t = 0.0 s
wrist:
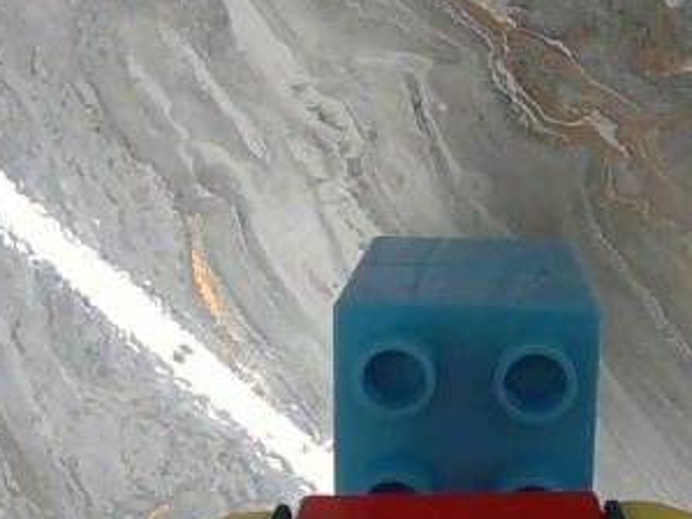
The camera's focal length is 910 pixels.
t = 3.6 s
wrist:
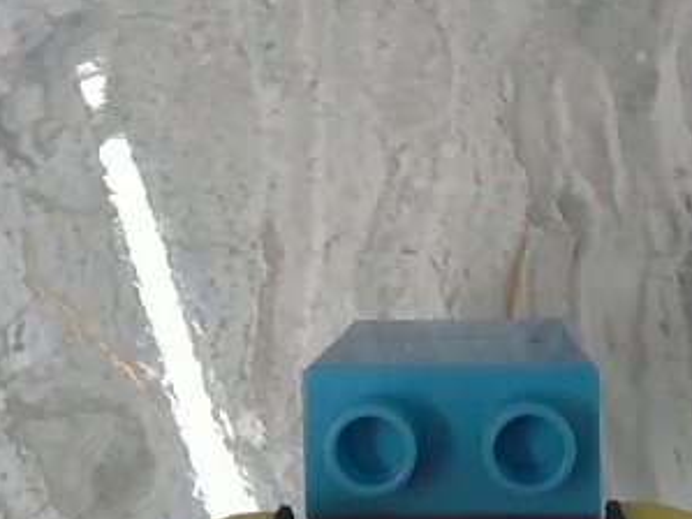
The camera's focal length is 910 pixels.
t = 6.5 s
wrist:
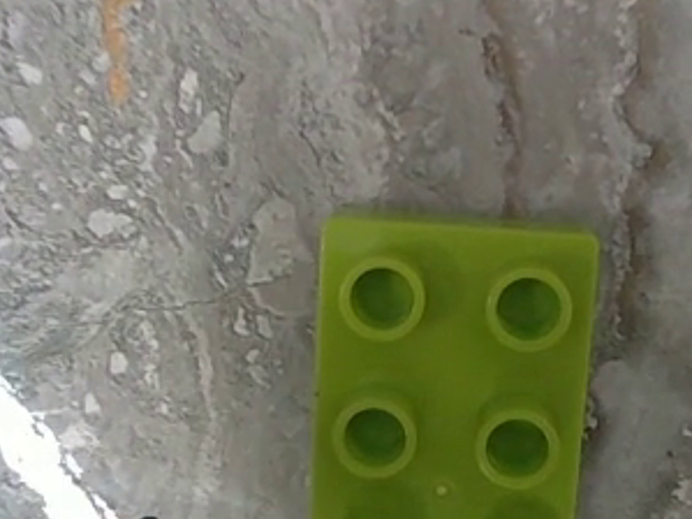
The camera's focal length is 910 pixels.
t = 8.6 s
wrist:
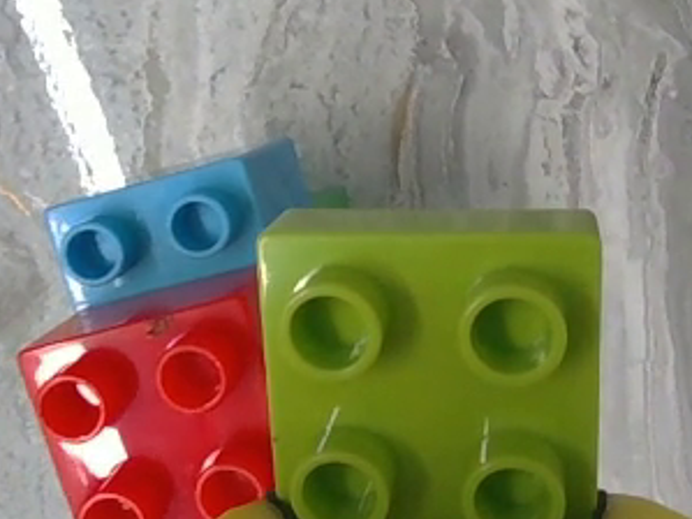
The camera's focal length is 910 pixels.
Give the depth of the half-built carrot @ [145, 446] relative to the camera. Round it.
That's 12 cm.

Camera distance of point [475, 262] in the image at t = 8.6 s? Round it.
Depth: 8 cm.

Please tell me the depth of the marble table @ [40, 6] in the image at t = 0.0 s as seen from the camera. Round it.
Roughly 18 cm from the viewpoint.

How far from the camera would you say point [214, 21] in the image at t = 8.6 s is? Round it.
It's roughly 20 cm from the lens.

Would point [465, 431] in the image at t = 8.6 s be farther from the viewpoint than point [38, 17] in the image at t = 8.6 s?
no

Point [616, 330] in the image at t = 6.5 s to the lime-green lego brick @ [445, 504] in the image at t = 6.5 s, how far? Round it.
Close to 3 cm.

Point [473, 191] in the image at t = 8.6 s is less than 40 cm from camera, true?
yes

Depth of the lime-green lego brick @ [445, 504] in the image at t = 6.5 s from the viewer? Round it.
Close to 11 cm.

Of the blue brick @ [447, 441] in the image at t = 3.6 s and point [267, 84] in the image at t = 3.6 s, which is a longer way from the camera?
Point [267, 84] in the image at t = 3.6 s is more distant.

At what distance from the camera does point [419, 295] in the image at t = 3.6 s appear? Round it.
About 21 cm from the camera.

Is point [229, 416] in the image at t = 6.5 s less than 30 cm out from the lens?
yes

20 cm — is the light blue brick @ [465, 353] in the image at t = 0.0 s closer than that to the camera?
yes

